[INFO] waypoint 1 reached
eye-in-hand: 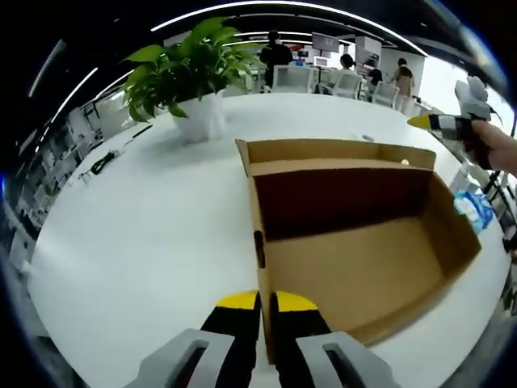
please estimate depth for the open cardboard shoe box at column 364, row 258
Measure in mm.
Approx. 184 mm.

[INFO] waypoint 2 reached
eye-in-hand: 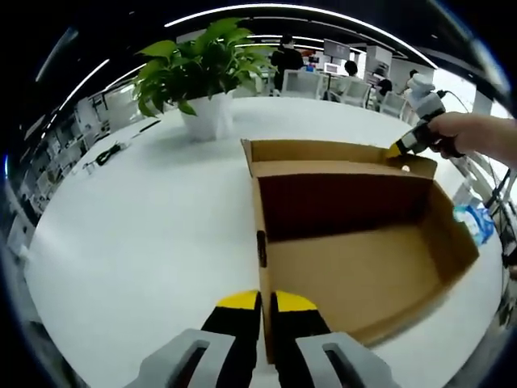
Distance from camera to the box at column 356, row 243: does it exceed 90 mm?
Yes.

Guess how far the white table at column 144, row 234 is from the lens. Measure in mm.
Approx. 224 mm.

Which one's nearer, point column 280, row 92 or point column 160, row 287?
Point column 160, row 287.

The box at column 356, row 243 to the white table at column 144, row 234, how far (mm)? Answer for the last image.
Approx. 315 mm.

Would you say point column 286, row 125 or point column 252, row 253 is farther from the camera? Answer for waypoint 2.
Point column 286, row 125.

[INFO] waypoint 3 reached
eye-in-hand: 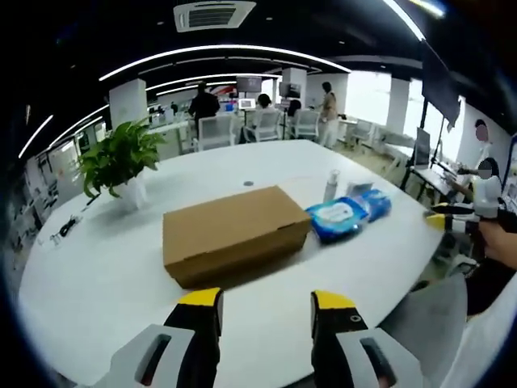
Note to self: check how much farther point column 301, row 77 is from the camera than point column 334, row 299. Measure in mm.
Approx. 4654 mm.

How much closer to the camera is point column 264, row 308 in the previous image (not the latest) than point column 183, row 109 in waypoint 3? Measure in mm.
4549 mm.

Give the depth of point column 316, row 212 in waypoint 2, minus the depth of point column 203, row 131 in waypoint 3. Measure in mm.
-1702 mm.

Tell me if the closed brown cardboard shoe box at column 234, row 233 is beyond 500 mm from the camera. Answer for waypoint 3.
No.

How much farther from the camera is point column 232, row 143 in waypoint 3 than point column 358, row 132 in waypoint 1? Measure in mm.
1764 mm.

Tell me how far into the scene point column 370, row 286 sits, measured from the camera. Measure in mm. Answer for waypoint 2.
Approx. 159 mm.

